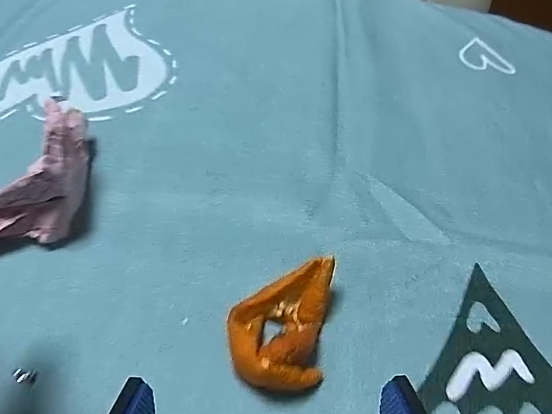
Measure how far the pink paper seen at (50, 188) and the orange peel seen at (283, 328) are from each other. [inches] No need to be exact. 4 inches.
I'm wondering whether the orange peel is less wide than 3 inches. Yes.
